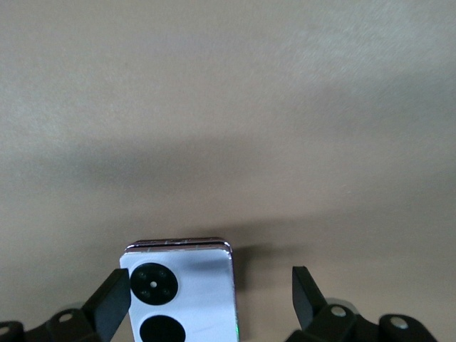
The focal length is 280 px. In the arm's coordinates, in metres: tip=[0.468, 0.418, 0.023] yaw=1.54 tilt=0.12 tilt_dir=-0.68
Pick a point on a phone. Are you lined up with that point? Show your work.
Phone: pixel (182, 292)
Spot straight below the gripper: (213, 265)
Error right in the image ≈ -0.020 m
Error up in the image ≈ -0.020 m
Image right, in the arm's axes = (cos(yaw), sin(yaw)) = (cos(1.54), sin(1.54)) = (0.031, 1.000)
Image up, in the arm's axes = (-sin(yaw), cos(yaw)) = (-1.000, 0.031)
Move = error right × image right + error up × image up = -0.020 × (0.031, 1.000) + (-0.020) × (-1.000, 0.031) = (0.019, -0.021) m
Goal = tip + move = (0.468, 0.418) + (0.019, -0.021) = (0.487, 0.397) m
Length of the move = √(0.019² + (-0.021)²) = 0.028 m
Lined up (within 0.02 m)? 0.028 ≥ 0.02, so no
